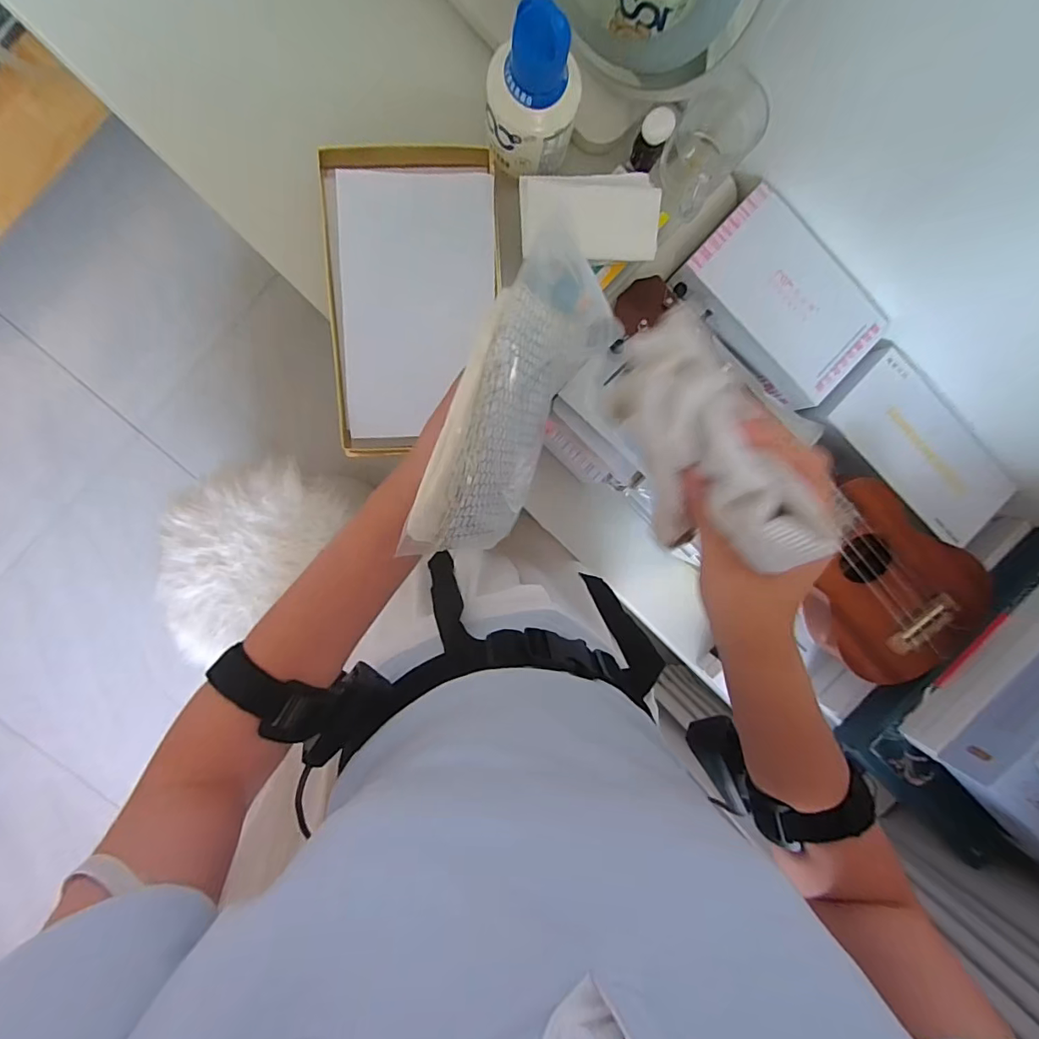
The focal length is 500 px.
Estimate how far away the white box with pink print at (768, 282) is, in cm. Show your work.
Opposite edges: (716, 228), (850, 373)
Real size ≈ 21.0 cm
Size in pixels = √((850 − 716)² + (373 − 228)²) = 197 px
Depth = focal length × real size ÷ size in pixels = 500 × 21.0 ÷ 197 = 53.3 cm
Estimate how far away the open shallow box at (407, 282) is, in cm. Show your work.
Opposite edges: (378, 146), (398, 453)
Real size ≈ 29.6 cm
Size in pixels = √((398 − 378)² + (453 − 146)²) = 308 px
Depth = focal length × real size ÷ size in pixels = 500 × 29.6 ÷ 308 = 48.1 cm
